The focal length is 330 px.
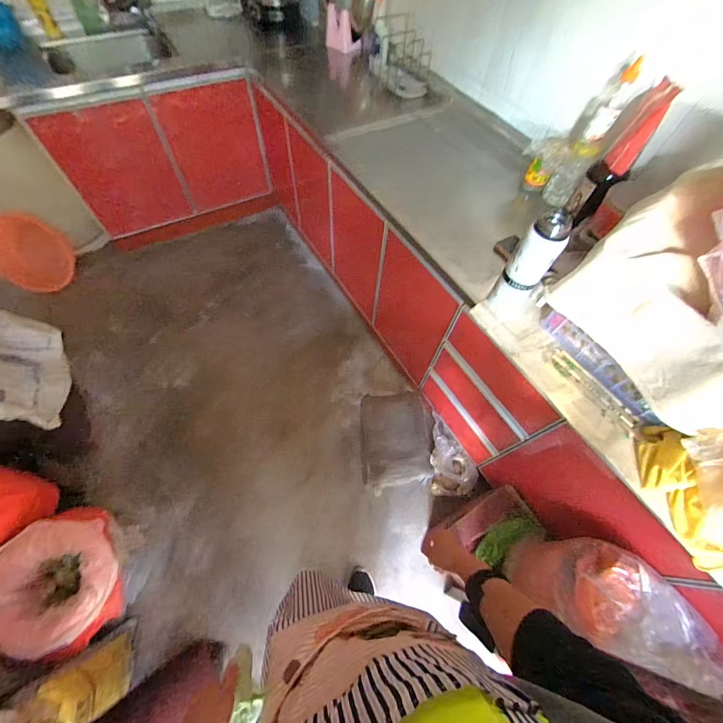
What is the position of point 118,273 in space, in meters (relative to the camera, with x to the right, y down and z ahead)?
(-1.227, -0.441, 1.636)

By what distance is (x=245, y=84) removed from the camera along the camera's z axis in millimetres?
1406

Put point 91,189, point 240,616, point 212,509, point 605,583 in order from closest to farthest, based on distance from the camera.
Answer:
point 605,583 → point 240,616 → point 212,509 → point 91,189

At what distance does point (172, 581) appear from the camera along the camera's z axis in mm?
1080

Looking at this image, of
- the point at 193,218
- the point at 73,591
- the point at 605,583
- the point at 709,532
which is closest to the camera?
the point at 709,532

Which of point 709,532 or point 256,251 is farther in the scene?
point 256,251

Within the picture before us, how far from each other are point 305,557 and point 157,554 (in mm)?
496

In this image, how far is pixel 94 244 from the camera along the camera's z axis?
1.568 meters

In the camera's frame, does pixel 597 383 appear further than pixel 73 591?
No

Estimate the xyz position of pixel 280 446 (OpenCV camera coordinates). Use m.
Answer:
(-0.324, 0.341, 1.301)

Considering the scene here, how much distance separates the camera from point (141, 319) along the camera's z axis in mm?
1592

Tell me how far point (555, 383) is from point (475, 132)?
100.2 centimetres

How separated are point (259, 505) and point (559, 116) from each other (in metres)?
1.597

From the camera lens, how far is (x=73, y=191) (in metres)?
1.369

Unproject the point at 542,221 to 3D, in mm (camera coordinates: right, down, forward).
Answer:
(333, -257, 603)

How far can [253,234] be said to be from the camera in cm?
183.2

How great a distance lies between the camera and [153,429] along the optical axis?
1.321 meters

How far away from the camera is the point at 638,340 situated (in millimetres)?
570

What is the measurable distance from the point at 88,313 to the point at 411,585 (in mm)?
1878

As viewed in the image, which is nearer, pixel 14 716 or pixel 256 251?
pixel 14 716

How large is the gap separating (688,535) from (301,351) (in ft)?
4.552

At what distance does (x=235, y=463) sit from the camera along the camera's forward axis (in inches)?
51.17

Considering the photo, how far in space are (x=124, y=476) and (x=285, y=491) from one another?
0.623m
